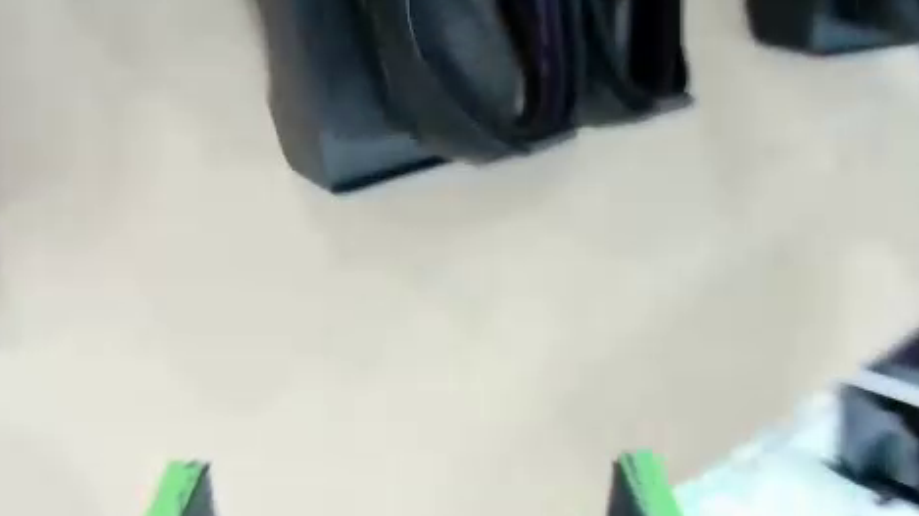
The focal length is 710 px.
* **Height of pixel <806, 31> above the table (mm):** 60
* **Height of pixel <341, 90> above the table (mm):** 73
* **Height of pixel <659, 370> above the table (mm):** 0
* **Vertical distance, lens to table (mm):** 397
